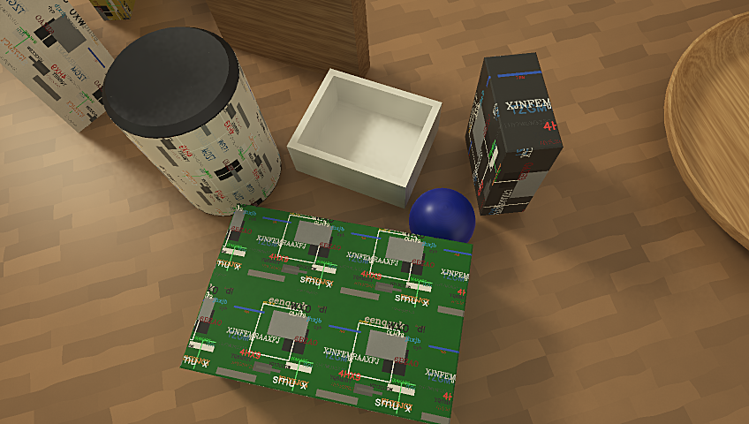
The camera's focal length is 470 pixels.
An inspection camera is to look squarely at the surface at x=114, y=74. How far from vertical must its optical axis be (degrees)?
approximately 0°

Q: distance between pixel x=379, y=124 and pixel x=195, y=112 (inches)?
approximately 5.9 inches

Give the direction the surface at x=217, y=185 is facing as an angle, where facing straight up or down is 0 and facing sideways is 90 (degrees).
approximately 90°

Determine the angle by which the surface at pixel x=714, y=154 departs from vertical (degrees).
approximately 90°

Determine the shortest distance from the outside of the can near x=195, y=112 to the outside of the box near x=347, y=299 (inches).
approximately 0.8 inches

